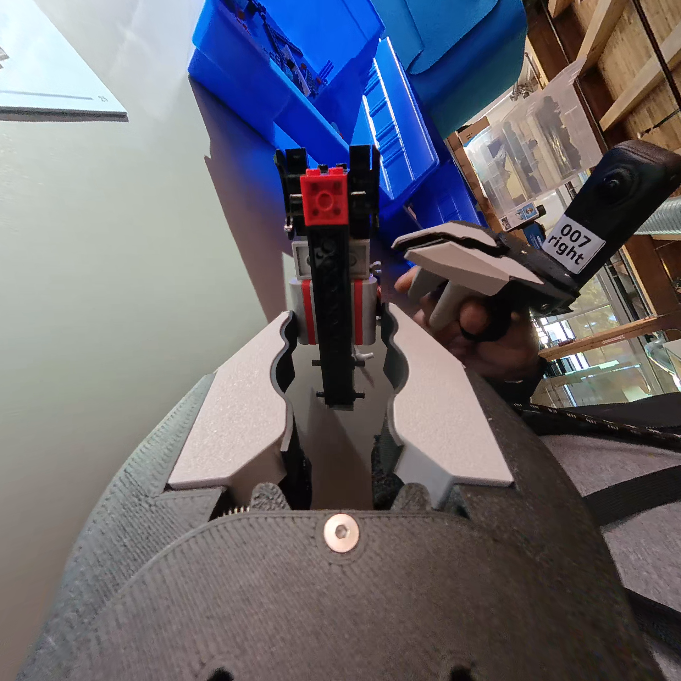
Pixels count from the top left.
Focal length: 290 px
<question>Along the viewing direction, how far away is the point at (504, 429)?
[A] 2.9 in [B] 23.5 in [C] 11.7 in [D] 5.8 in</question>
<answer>A</answer>
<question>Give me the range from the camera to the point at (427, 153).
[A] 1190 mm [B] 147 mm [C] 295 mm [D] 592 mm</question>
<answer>C</answer>
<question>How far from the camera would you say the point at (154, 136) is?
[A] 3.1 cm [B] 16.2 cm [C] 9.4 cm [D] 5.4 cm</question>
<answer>B</answer>
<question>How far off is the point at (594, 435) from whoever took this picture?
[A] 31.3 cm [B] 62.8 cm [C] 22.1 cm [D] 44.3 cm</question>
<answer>C</answer>
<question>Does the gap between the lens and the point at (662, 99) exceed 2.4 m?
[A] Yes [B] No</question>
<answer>A</answer>
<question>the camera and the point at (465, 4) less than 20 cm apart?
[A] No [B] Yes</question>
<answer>A</answer>
